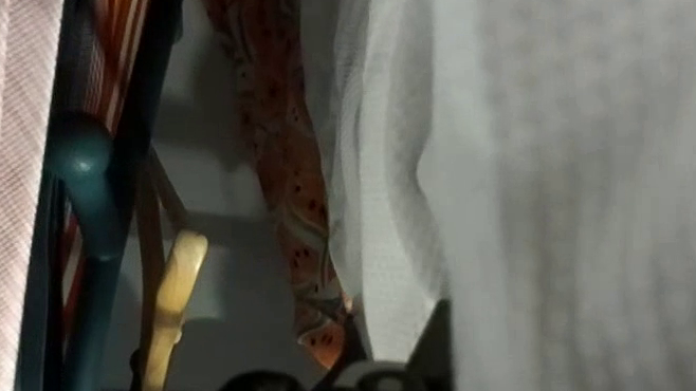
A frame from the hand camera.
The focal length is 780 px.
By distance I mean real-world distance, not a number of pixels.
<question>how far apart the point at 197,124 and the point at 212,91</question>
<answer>3.5 centimeters</answer>
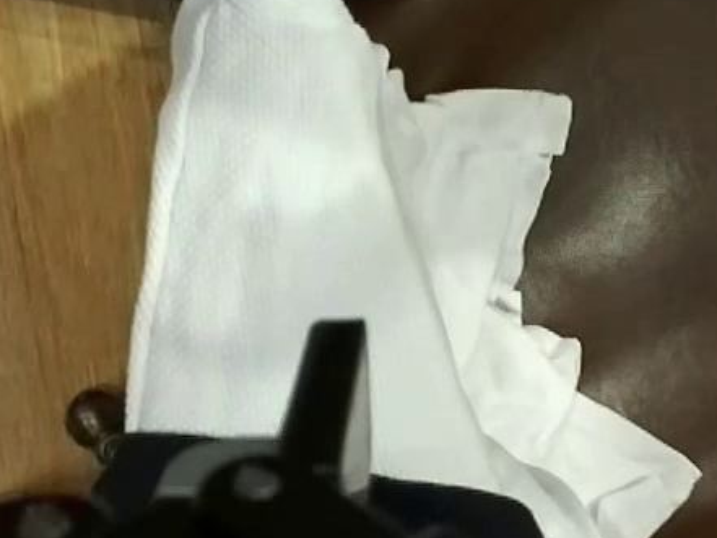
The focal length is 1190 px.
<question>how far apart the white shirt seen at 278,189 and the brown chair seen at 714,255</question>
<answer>56.1 centimeters</answer>
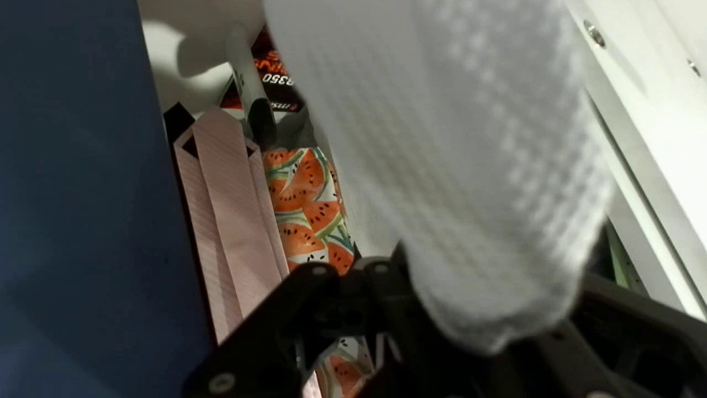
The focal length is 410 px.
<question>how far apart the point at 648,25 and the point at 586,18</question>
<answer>42.3 centimeters</answer>
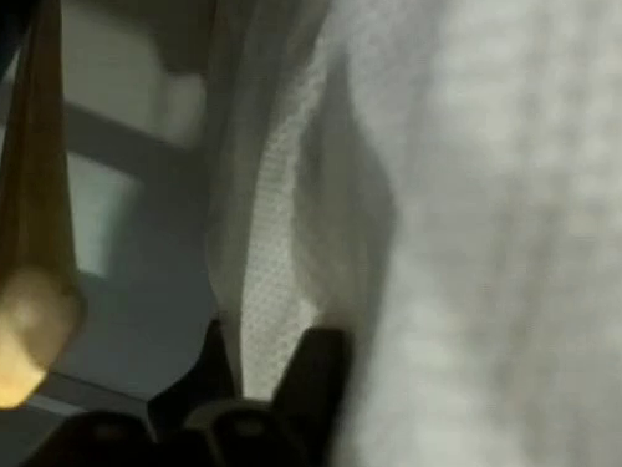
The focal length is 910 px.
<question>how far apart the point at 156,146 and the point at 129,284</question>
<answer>10.0 centimeters</answer>
